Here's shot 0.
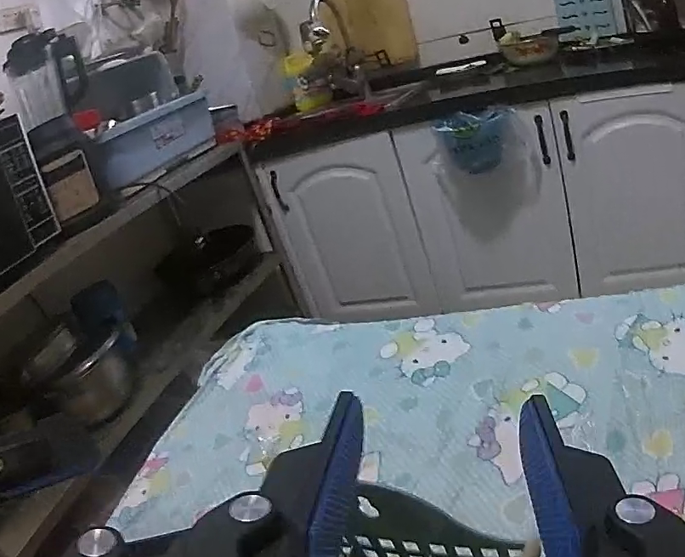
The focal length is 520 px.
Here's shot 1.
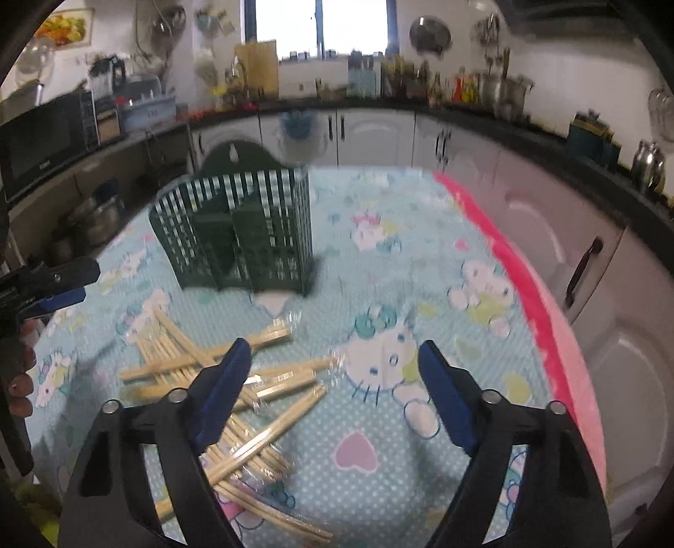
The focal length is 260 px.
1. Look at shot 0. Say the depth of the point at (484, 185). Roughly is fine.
around 126 cm
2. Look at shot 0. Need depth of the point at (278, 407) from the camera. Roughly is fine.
around 59 cm
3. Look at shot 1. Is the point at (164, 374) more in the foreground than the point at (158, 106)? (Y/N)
Y
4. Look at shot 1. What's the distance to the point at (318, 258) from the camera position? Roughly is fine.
around 32 cm
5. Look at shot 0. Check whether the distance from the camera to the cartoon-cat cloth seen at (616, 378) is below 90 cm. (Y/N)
Y
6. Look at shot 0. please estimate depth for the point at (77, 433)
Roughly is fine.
around 17 cm
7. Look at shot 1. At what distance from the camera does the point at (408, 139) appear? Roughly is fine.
around 116 cm
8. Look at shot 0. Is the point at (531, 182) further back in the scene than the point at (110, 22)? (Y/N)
N
